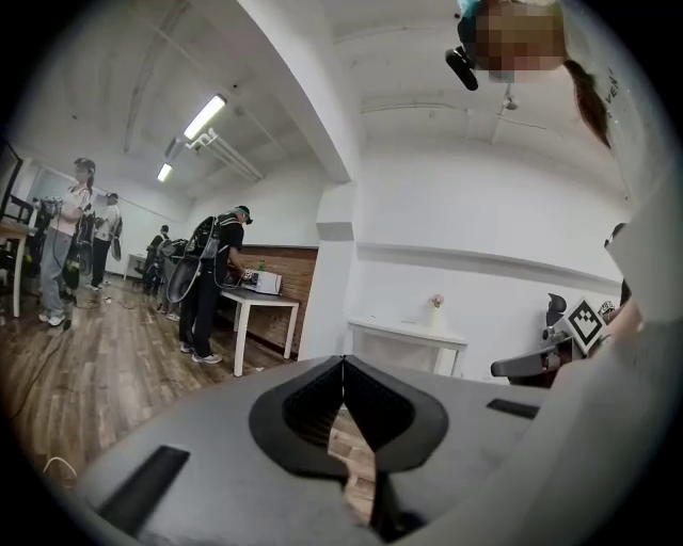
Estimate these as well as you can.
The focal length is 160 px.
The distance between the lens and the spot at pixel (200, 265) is 4 ft.
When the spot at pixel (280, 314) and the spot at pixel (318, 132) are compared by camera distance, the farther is the spot at pixel (280, 314).
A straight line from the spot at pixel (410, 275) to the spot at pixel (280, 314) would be 6 ft long.
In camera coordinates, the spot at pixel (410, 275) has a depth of 5 ft.
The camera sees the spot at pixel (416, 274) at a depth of 5 ft.
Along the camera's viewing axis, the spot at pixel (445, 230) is 5 ft out.
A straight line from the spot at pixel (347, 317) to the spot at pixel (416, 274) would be 3 ft long.
